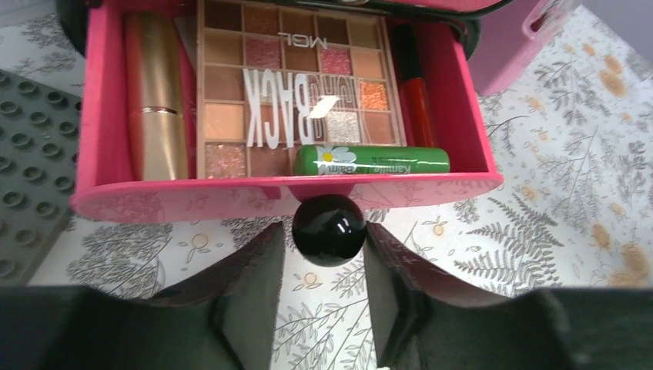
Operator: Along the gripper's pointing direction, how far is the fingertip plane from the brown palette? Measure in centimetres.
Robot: 6.7
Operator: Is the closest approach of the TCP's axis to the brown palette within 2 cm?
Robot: no
